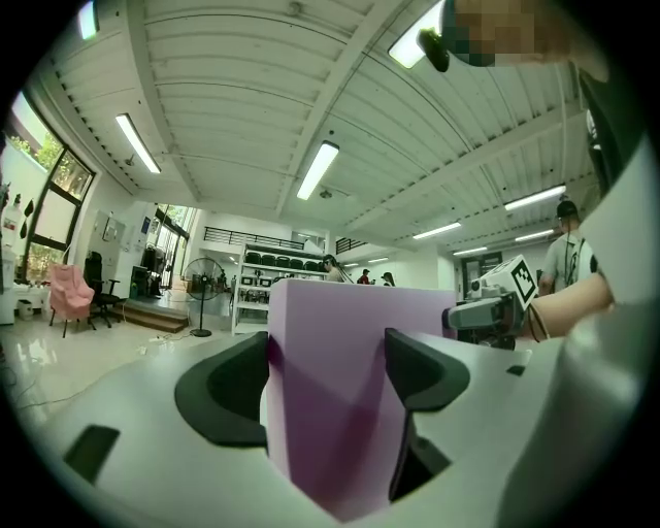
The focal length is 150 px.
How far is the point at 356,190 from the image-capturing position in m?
2.728

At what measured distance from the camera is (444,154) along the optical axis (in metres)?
1.587

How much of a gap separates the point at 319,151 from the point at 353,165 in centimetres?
81.8

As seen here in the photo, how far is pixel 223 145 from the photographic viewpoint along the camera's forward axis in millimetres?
1676

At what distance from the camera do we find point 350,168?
2199mm

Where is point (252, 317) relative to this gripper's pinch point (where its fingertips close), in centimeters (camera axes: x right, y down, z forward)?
(-191.4, 145.6, 347.8)

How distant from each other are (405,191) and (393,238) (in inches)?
105.27

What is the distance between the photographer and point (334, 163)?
2108 millimetres

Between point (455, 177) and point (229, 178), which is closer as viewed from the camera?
point (455, 177)

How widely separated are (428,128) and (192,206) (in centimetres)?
469.5

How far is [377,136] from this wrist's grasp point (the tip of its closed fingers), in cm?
221.8

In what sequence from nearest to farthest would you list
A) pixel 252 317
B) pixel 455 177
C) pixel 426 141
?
pixel 426 141, pixel 455 177, pixel 252 317

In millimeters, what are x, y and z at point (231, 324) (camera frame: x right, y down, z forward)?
(-2139, 1491, 3004)

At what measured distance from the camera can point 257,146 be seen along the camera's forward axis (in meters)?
1.775

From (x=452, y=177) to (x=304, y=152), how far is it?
2095 mm

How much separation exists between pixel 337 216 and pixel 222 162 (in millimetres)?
2719

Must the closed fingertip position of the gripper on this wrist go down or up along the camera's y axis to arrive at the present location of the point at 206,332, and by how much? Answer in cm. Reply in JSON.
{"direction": "down", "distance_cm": 134.9}

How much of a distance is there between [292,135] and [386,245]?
162.89 inches

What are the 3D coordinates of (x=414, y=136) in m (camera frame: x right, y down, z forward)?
(1.064, -1.489, 1.468)

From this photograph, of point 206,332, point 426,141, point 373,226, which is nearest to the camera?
point 426,141

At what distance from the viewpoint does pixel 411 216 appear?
11.153ft

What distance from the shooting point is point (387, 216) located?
11.593 ft

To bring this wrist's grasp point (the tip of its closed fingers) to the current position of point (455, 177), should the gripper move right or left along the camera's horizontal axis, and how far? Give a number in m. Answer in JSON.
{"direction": "right", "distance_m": 1.846}

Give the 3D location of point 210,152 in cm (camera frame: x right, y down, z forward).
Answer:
(-175.5, -160.1, 174.3)

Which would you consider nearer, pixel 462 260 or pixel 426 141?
pixel 426 141

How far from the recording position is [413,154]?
1.739 meters

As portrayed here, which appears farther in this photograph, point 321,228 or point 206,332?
point 321,228
